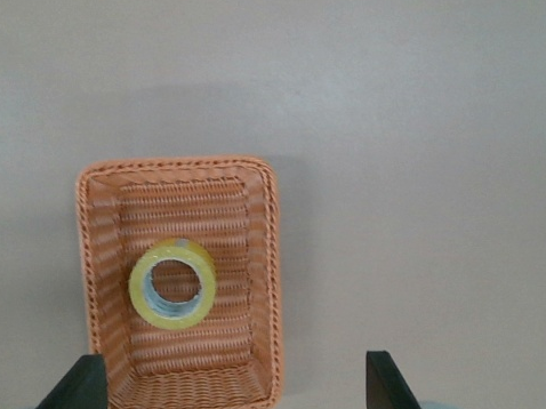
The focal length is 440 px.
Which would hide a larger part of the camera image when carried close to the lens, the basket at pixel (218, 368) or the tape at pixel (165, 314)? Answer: The basket.
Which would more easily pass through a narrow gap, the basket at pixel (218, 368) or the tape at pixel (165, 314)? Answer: The tape.
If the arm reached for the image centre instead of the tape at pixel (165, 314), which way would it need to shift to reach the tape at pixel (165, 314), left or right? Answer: Left.
